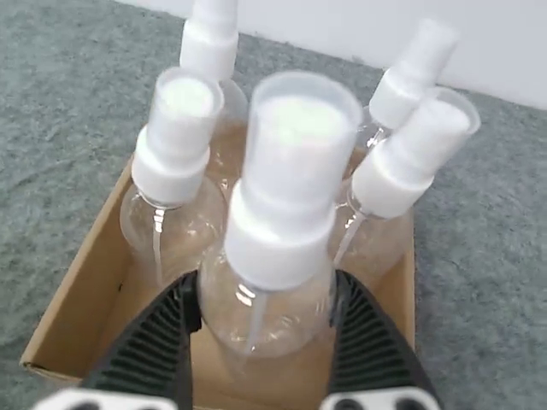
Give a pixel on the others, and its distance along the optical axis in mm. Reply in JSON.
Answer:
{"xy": [171, 162], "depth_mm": 115}

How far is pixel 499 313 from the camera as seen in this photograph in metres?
0.226

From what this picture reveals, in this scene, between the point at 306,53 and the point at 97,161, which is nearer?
the point at 97,161

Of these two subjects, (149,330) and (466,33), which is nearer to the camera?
(149,330)

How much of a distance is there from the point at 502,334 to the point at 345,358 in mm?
172

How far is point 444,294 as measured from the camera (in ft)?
0.754

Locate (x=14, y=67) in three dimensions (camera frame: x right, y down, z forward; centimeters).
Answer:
(-20.8, -10.7, 29.9)

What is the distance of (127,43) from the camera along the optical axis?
12.86 inches

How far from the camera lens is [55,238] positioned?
22.9 centimetres

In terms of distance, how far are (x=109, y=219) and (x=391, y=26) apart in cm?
27.4

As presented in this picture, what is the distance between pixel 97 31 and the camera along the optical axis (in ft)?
1.089

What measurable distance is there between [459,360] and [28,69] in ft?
1.182

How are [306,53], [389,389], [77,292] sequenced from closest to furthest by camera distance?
[389,389]
[77,292]
[306,53]

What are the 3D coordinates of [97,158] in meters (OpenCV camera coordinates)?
(-0.123, -0.032, 0.260)

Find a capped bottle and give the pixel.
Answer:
[282,196]

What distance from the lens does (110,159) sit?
0.854 ft

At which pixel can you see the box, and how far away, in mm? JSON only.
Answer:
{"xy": [76, 290], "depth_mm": 170}

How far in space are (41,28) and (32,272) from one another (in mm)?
229

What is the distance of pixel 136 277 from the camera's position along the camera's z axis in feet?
0.739

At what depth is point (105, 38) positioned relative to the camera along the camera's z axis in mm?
327
